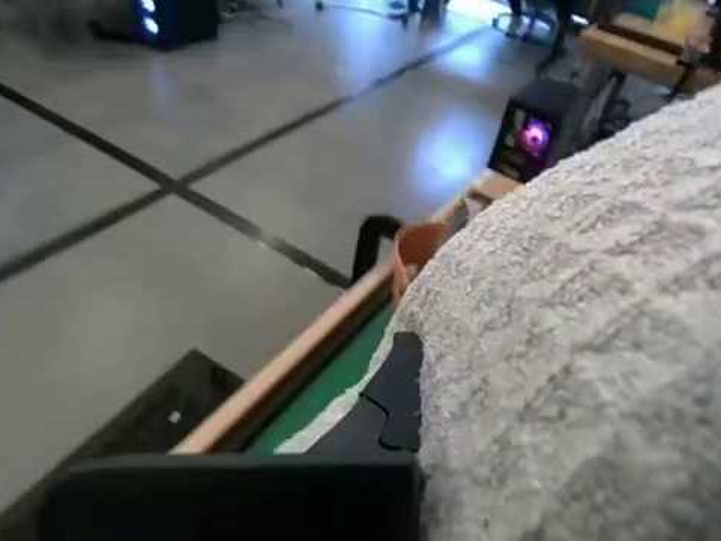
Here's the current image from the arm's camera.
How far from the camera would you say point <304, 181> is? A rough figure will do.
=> 87 inches
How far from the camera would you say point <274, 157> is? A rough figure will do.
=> 91 inches
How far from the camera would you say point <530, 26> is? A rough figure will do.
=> 157 inches
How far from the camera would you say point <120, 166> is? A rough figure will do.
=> 84 inches
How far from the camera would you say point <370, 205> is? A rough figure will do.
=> 85 inches
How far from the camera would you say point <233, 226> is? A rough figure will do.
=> 76 inches
